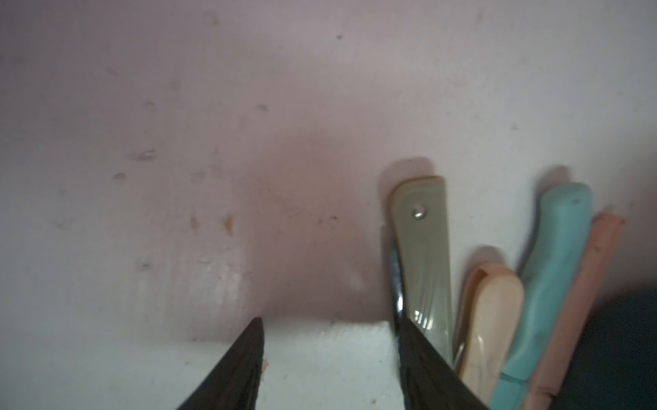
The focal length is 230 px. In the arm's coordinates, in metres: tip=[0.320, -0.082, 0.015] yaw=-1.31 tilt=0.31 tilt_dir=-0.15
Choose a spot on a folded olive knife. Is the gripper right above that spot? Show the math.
Folded olive knife: pixel (424, 255)
Going straight down, the gripper lands at: (327, 324)
Error right in the picture ≈ 0.036 m
Error up in the picture ≈ 0.032 m
Picture right, in the arm's axes = (cos(yaw), sin(yaw)) = (cos(-1.31), sin(-1.31)) = (0.258, -0.966)
Picture up, in the arm's axes = (-sin(yaw), cos(yaw)) = (0.966, 0.258)
Move = error right × picture right + error up × picture up = 0.036 × (0.258, -0.966) + 0.032 × (0.966, 0.258) = (0.040, -0.027) m
Goal = tip + move = (0.320, -0.082) + (0.040, -0.027) = (0.360, -0.109) m
Length of the move = √(0.040² + (-0.027)²) = 0.048 m
Lined up (within 0.02 m)? 0.048 ≥ 0.02, so no
